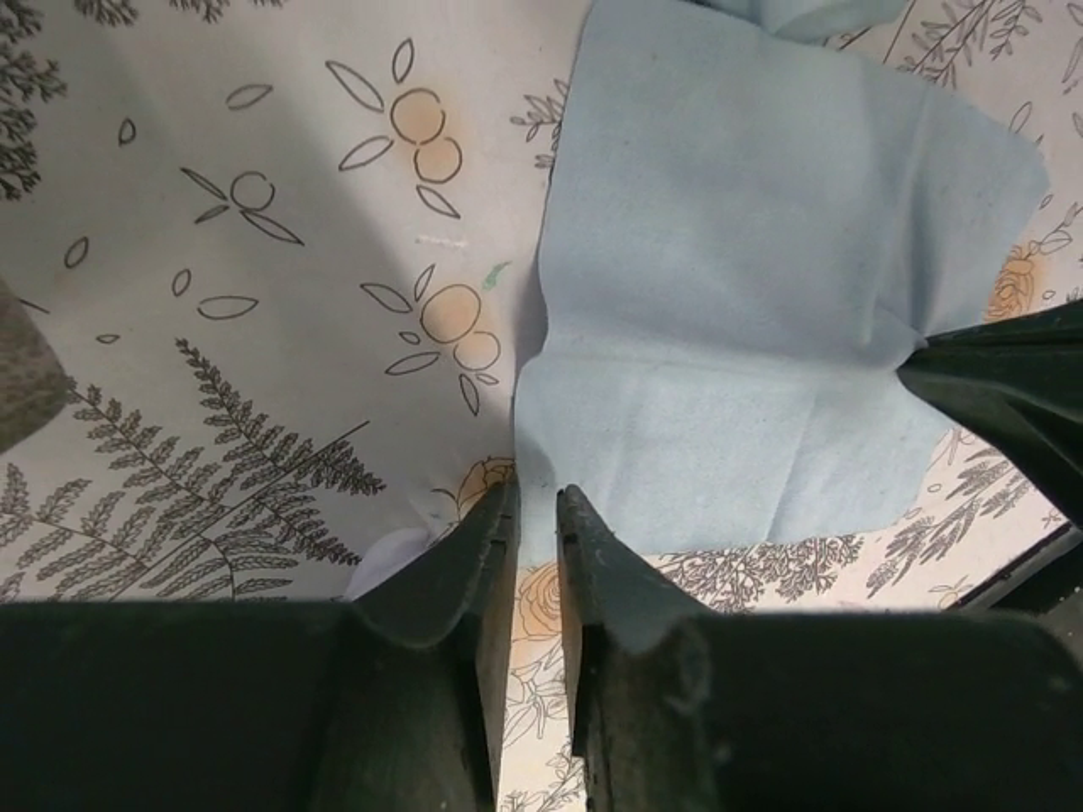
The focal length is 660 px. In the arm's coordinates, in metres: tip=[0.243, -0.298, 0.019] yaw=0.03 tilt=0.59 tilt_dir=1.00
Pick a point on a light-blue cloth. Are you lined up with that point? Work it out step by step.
Light-blue cloth: at (775, 212)
Going straight down, the gripper lands at: (524, 483)
Error right in the picture ≈ 0.059 m
Error up in the picture ≈ 0.060 m
Picture right, in the arm's axes = (cos(yaw), sin(yaw)) = (cos(0.03), sin(0.03)) = (1.000, 0.030)
Picture up, in the arm's axes = (-sin(yaw), cos(yaw)) = (-0.030, 1.000)
Move = error right × picture right + error up × picture up = 0.059 × (1.000, 0.030) + 0.060 × (-0.030, 1.000) = (0.057, 0.062) m
Target = tip + move = (0.243, -0.298) + (0.057, 0.062) = (0.300, -0.236) m
Distance to move = √(0.057² + 0.062²) = 0.084 m
Lined up (within 0.02 m)? 0.084 ≥ 0.02, so no
